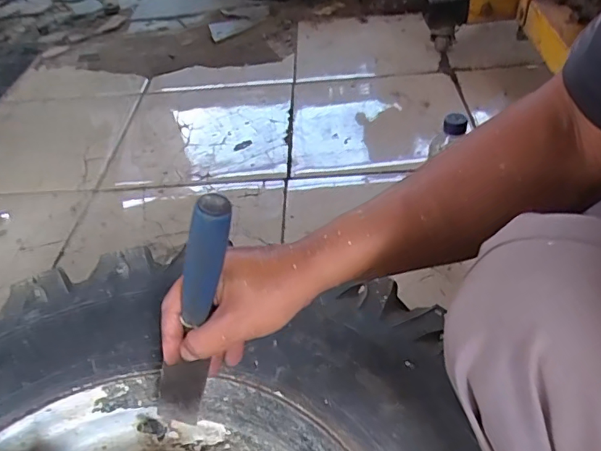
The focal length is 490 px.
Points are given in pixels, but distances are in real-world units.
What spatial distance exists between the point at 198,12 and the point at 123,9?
0.261 meters

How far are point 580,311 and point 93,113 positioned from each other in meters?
1.263

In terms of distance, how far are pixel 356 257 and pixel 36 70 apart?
132.9cm

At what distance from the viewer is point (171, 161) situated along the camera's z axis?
3.422 ft

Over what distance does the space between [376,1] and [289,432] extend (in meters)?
1.549

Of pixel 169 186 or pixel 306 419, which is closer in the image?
pixel 306 419

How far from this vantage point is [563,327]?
20.9 centimetres

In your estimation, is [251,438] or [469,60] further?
[469,60]

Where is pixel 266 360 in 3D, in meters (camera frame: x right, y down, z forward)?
(-0.032, 0.127, 0.464)

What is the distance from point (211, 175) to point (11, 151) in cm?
47.3

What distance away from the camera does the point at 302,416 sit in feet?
1.449

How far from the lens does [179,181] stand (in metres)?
0.996

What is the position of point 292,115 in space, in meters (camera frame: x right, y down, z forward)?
(-0.018, -0.262, 1.174)

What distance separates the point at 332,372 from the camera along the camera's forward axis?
44.0 centimetres

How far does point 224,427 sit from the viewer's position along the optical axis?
47.7 cm

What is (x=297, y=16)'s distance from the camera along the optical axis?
157.0cm

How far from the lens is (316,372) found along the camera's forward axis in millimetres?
446

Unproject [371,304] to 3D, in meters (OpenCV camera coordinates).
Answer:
(0.071, 0.080, 0.496)

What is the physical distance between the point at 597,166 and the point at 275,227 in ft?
1.992

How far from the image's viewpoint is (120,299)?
50.8 centimetres

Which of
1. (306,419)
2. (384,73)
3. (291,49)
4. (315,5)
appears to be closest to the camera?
(306,419)

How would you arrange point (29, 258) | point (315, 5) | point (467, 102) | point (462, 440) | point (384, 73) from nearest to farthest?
1. point (462, 440)
2. point (29, 258)
3. point (467, 102)
4. point (384, 73)
5. point (315, 5)

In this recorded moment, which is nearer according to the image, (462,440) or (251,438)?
(462,440)
